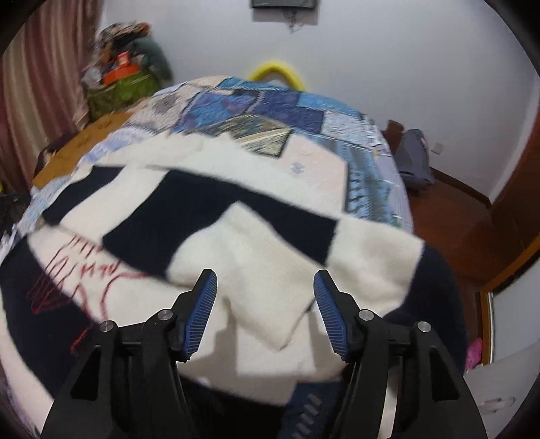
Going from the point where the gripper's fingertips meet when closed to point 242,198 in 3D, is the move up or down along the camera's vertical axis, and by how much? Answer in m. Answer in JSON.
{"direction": "up", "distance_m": 0.062}

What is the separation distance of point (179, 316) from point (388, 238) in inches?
6.85

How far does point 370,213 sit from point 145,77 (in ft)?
5.89

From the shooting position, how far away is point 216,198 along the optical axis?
208 millimetres

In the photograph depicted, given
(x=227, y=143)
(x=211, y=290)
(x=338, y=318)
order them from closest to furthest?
(x=338, y=318)
(x=211, y=290)
(x=227, y=143)

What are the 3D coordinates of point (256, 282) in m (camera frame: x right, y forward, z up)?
(-0.006, 0.165, -0.047)

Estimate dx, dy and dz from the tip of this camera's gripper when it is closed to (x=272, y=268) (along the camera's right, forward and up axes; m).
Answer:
(0.006, 0.041, 0.000)

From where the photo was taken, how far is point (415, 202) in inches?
41.42

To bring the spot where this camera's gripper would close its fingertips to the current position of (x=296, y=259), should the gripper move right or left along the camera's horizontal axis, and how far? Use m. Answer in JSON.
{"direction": "right", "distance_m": 0.027}

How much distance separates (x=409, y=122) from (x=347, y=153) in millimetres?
1221

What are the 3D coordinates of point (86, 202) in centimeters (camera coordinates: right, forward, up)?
(-23.5, 20.2, 2.9)

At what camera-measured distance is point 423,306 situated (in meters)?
0.13

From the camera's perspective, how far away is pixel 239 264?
0.17m

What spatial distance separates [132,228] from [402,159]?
4.392 ft

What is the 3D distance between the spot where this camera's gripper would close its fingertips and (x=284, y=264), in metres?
0.04

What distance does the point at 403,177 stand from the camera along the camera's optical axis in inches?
39.14

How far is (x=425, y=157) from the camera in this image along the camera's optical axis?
0.98 m

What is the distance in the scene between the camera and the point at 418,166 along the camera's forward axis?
949 mm

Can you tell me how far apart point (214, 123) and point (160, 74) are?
136.9cm

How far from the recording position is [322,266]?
165 mm

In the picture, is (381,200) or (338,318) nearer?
(338,318)

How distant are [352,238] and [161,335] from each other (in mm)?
163

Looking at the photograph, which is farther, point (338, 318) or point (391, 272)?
point (391, 272)

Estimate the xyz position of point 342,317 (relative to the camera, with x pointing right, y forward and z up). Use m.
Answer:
(0.031, 0.073, -0.037)

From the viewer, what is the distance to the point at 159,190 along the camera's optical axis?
8.49 inches

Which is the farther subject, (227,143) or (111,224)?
(227,143)

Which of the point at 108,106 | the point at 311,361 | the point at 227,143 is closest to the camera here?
the point at 311,361
